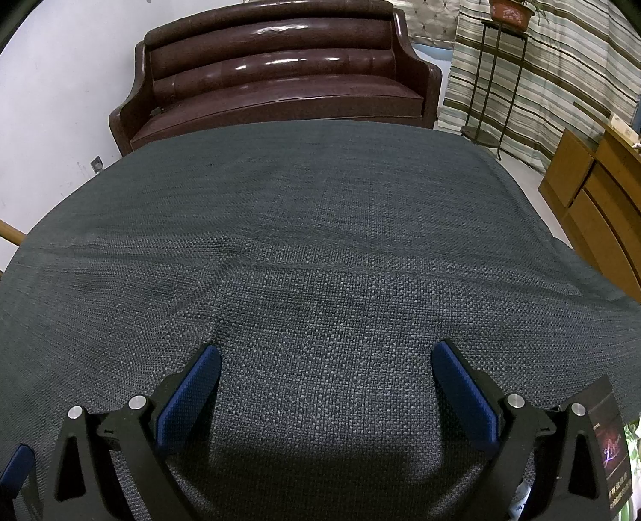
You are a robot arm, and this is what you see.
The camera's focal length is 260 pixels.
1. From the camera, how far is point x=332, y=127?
I'd estimate 11.5 inches.
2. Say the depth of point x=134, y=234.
Roughly 6.6 inches.
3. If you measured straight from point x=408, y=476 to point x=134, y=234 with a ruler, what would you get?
9.0 inches
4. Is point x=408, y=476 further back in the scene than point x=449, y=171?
no
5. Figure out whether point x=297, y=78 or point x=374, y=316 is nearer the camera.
Should be point x=374, y=316.
